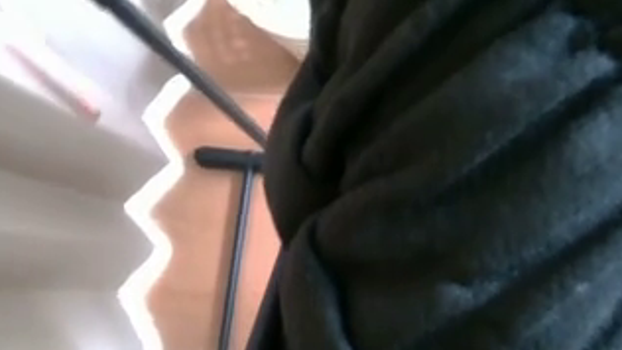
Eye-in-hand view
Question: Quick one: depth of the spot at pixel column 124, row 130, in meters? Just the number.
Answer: 1.21

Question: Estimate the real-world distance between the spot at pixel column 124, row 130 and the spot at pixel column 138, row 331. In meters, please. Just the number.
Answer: 0.40

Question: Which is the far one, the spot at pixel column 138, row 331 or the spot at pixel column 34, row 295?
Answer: spot at pixel column 138, row 331

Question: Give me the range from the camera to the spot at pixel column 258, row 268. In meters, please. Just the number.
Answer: 1.28

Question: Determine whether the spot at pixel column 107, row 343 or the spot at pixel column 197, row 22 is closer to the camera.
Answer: spot at pixel column 107, row 343

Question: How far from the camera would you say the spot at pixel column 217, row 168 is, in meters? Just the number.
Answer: 1.34

